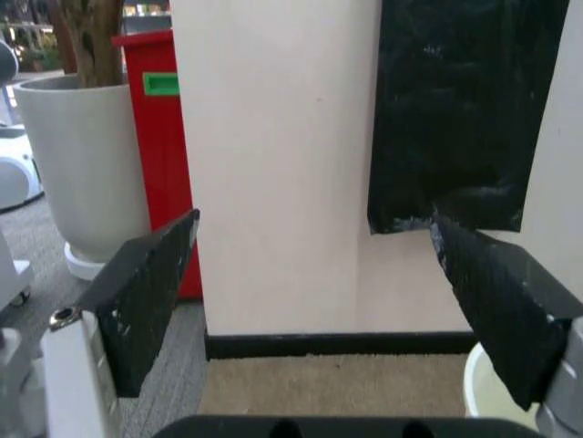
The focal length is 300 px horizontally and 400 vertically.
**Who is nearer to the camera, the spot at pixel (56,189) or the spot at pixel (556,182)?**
spot at pixel (556,182)

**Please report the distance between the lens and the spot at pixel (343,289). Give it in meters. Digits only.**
0.719

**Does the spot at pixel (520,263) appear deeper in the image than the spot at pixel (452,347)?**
no

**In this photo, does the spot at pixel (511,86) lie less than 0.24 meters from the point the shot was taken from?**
no

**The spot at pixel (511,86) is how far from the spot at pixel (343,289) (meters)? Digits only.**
0.450

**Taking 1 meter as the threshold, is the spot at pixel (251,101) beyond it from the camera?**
no

